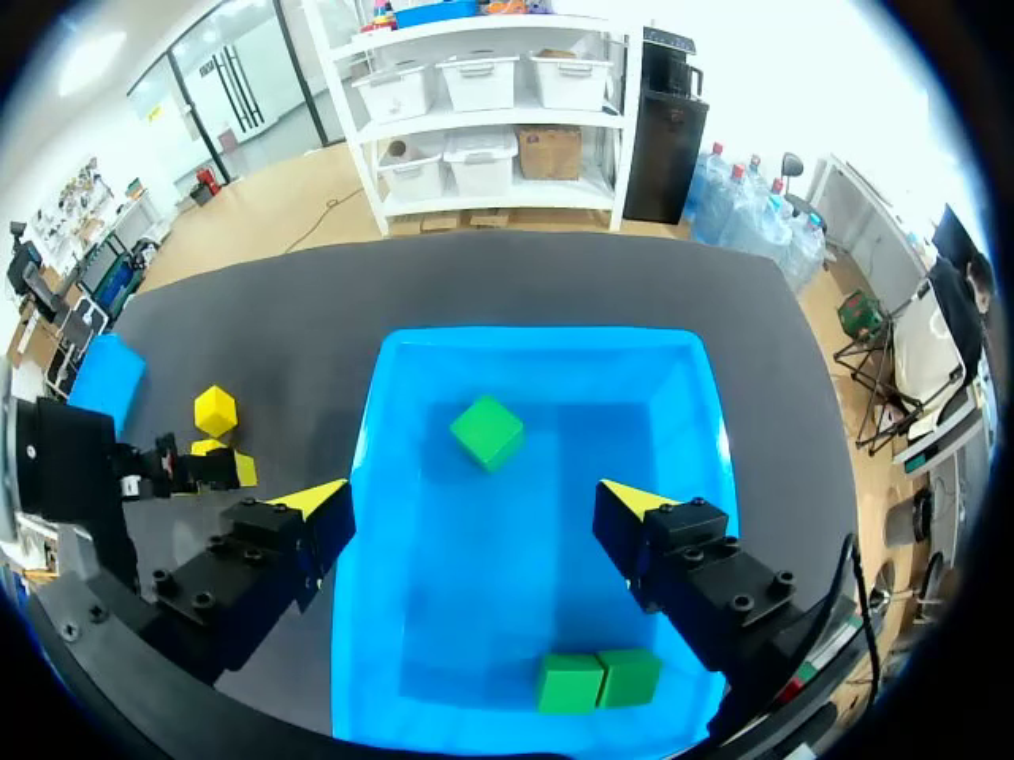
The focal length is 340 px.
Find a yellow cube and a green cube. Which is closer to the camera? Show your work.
Yellow cube: pixel (216, 418), depth ~ 21.3 cm
Green cube: pixel (491, 434), depth ~ 18.2 cm
Comparison: 18.2 < 21.3
Closer to the camera: green cube
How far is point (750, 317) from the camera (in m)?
0.239
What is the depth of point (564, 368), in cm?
17.6
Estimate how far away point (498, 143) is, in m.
1.143
